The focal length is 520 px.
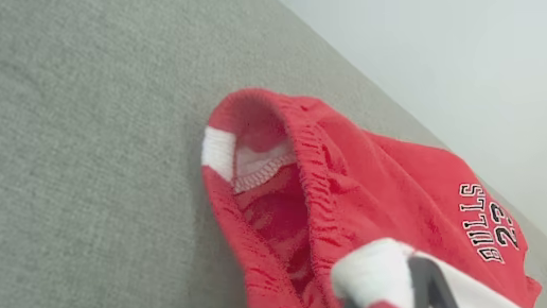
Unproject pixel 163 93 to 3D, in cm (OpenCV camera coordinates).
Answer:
(-4.4, -2.4, 23.5)

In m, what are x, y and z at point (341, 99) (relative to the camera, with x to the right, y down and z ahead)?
(0.049, -0.038, 0.374)

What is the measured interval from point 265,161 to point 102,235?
75mm

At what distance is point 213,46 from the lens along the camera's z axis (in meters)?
0.289

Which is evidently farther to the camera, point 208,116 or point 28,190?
point 208,116

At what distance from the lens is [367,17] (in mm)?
645

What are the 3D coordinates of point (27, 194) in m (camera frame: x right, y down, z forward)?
(-0.072, 0.013, 0.168)

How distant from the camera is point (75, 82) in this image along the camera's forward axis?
0.207 m

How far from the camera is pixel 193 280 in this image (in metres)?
0.187

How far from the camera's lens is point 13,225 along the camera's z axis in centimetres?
16.0

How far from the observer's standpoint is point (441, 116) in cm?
73.1

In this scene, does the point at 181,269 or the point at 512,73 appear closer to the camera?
the point at 181,269

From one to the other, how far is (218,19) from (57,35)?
0.370 feet

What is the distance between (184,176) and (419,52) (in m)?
0.527

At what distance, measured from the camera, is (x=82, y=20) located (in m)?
0.230

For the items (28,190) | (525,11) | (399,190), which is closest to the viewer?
(28,190)

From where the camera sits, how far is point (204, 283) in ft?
0.620

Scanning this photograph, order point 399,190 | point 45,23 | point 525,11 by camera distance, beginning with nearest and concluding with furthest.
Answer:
point 45,23
point 399,190
point 525,11

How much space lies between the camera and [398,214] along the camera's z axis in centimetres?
26.5

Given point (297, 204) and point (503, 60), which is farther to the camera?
point (503, 60)

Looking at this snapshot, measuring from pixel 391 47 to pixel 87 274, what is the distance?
0.569 m

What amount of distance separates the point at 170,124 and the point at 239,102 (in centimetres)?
2.9

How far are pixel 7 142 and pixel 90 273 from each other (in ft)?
0.152
